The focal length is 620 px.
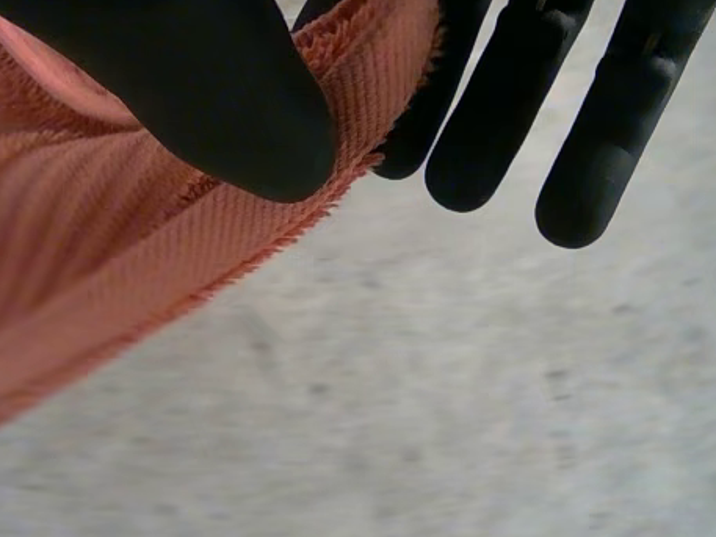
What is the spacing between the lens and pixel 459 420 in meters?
0.605

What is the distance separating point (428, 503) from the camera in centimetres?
57.5

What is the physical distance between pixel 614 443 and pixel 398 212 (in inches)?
13.50

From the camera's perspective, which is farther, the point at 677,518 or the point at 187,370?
the point at 677,518

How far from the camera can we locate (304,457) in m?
0.543

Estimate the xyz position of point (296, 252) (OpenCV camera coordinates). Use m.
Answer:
(-0.057, -0.015, 0.582)

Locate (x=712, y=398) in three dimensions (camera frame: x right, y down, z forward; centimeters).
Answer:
(42.6, 15.7, 73.2)

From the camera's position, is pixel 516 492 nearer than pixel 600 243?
Yes

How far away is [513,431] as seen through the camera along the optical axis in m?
0.624

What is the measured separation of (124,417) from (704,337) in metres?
0.663

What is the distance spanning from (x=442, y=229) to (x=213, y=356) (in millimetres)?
266

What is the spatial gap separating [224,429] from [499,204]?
0.373m

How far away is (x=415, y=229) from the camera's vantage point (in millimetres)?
635

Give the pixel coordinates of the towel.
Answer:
[30,249]

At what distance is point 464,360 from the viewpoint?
0.622 m

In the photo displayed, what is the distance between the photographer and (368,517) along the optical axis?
55.3 cm

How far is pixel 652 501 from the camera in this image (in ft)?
2.184

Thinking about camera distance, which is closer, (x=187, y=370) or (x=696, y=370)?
(x=187, y=370)
